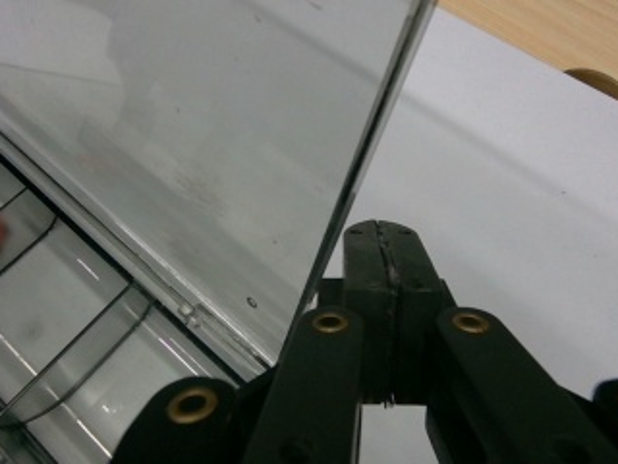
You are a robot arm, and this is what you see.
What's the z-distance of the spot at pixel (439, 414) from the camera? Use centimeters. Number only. 7.1
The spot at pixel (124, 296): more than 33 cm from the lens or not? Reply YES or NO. NO.
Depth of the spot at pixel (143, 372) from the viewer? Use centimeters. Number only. 16.0
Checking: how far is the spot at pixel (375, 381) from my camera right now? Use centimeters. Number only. 7.6
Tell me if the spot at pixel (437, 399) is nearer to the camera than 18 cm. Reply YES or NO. YES.
